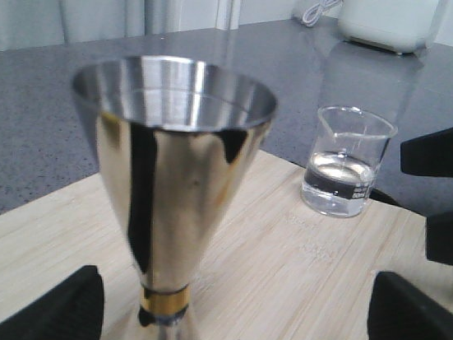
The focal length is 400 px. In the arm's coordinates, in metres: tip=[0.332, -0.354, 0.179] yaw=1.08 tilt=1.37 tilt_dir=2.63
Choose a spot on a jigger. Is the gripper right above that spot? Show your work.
Jigger: pixel (172, 207)
Going straight down, the gripper lands at: (239, 296)
Gap right in the image ≈ -0.019 m
Gap up in the image ≈ -0.011 m (measured parallel to the ground, though from here the point appears above the landing spot)
Image right, in the arm's axes = (cos(yaw), sin(yaw)) = (cos(1.08), sin(1.08)) = (0.471, 0.882)
Image up, in the arm's axes = (-sin(yaw), cos(yaw)) = (-0.882, 0.471)
Move = gap right × image right + gap up × image up = -0.019 × (0.471, 0.882) + (-0.011) × (-0.882, 0.471) = (0.001, -0.022) m
Target = tip + move = (0.332, -0.354) + (0.001, -0.022) = (0.333, -0.376) m
Distance to move = √(0.001² + (-0.022)²) = 0.022 m
Lined up (within 0.02 m)? 0.022 ≥ 0.02, so no
